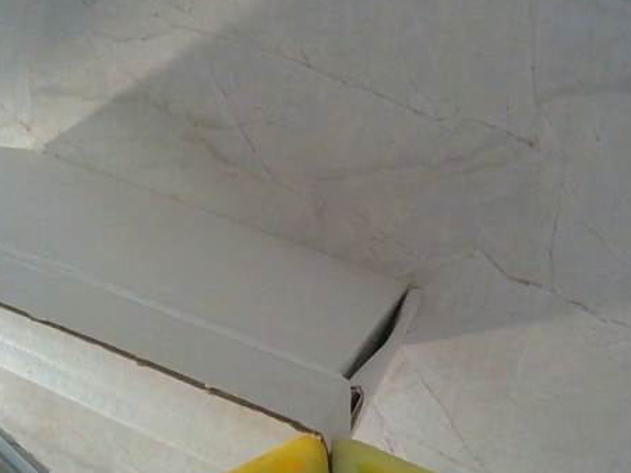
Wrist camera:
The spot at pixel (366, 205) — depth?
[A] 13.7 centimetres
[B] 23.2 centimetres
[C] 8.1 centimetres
[B]
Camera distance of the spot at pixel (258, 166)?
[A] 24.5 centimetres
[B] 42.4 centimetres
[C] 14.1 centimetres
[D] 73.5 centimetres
[A]
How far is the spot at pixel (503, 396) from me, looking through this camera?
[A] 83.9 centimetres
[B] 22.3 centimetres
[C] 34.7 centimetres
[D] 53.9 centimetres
[B]
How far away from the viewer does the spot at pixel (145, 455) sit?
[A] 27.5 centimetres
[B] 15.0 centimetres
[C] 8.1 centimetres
[A]
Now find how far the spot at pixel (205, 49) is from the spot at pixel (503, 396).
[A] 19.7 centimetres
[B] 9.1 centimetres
[A]
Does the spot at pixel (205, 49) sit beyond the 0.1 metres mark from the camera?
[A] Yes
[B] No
[A]
